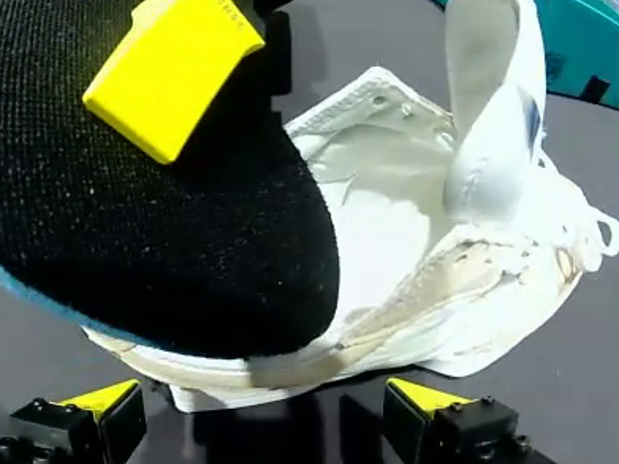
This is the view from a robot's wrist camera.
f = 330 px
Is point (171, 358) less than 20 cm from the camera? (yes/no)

yes

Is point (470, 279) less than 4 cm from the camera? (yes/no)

no

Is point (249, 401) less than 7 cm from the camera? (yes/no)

no

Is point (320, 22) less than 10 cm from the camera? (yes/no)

no

